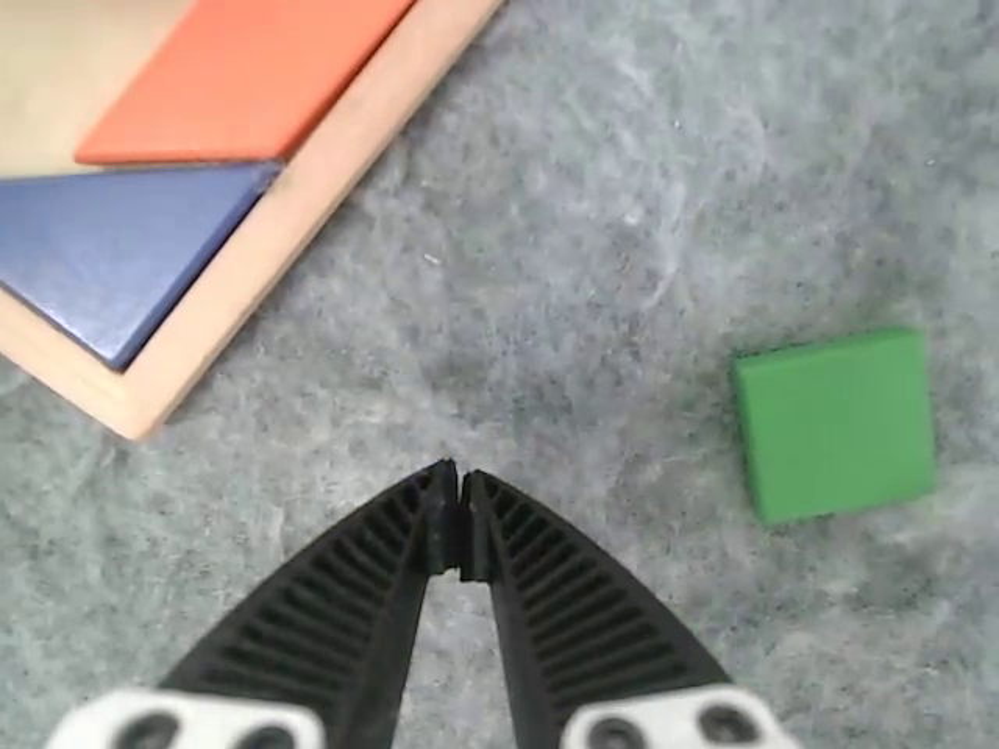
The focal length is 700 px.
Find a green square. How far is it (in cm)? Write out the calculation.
Location: (835, 423)
Opposite edges: (744, 440), (930, 408)
Span in pixels = √((930 - 744)² + (440 - 408)²) = 189 px
True span ≈ 3.7 cm
Distance = focal length · true span / span in pixels = 700 · 3.7 / 189 = 13.7 cm
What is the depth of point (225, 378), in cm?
14.1
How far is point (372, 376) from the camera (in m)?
0.144
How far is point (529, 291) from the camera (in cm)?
14.3
